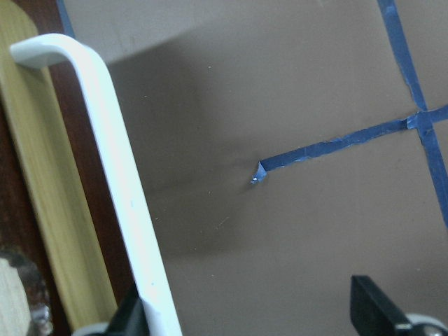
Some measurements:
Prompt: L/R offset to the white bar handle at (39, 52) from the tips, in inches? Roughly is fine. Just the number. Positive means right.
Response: -3

